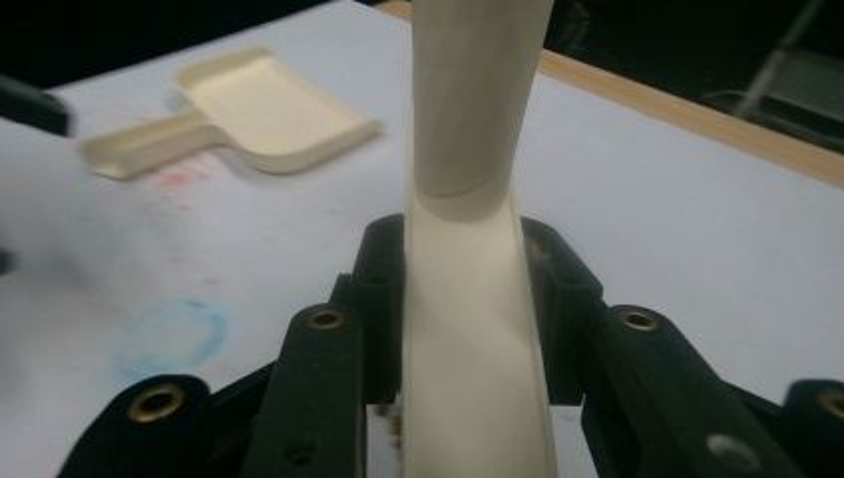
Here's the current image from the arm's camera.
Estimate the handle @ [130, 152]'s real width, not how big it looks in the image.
2.9 centimetres
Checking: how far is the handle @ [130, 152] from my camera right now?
28.6 centimetres
